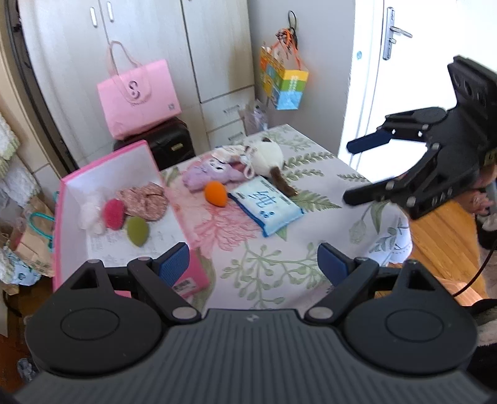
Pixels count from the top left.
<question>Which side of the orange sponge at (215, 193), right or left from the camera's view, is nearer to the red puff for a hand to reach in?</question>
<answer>left</answer>
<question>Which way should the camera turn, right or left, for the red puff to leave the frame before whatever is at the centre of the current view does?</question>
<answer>right</answer>
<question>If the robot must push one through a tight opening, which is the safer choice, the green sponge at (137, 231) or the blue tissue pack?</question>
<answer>the green sponge</answer>
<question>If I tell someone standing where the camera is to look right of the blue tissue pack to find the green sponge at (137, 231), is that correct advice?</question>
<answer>no</answer>
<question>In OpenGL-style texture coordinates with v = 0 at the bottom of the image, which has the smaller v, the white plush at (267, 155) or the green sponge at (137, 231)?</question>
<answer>the green sponge</answer>
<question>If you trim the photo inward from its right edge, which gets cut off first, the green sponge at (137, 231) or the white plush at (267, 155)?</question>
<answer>the white plush</answer>
